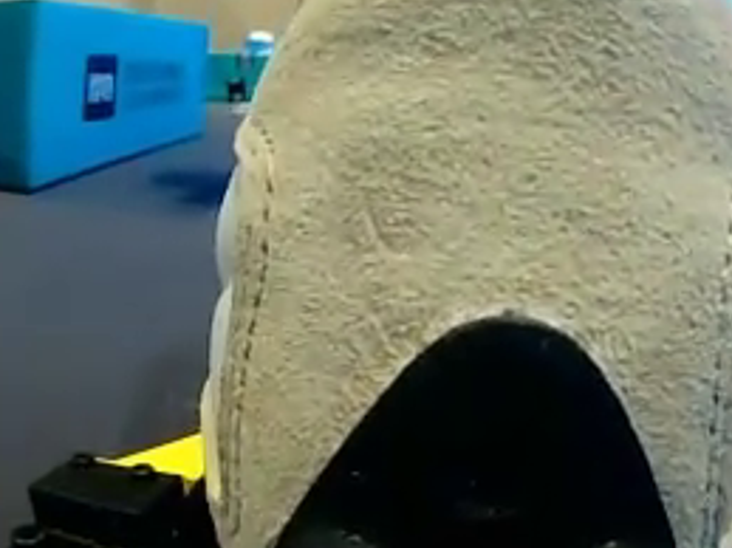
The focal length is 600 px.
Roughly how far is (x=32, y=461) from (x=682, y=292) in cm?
16.1

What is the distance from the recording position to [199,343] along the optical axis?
0.223 m

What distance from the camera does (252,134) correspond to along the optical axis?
0.078 meters

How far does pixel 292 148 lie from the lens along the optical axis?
7.4 cm

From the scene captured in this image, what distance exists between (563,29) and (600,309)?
0.034 meters

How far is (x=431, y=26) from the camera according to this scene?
0.228ft

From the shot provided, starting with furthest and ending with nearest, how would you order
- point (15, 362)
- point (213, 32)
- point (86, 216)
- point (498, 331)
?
1. point (213, 32)
2. point (86, 216)
3. point (15, 362)
4. point (498, 331)

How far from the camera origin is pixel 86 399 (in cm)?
17.6

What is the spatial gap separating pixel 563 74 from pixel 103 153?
50.8 cm

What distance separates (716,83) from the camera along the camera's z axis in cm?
6.5

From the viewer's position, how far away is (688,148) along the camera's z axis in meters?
0.065

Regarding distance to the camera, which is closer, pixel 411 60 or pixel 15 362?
pixel 411 60

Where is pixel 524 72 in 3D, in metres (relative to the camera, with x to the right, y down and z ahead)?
(0.019, -0.024, 0.067)

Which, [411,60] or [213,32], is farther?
[213,32]

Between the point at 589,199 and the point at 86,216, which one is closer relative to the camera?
the point at 589,199

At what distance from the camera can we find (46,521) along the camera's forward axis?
0.071 m

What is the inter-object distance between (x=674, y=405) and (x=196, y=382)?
0.164 metres

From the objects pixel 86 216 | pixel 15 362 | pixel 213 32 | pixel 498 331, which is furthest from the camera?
pixel 213 32

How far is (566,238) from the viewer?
0.065 metres

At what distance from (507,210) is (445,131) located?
1.2 cm

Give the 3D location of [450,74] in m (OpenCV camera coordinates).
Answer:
(0.010, -0.024, 0.069)

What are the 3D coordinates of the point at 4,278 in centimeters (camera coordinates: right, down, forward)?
(-17.6, 0.7, 25.2)

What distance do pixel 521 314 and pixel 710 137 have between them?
0.034 m
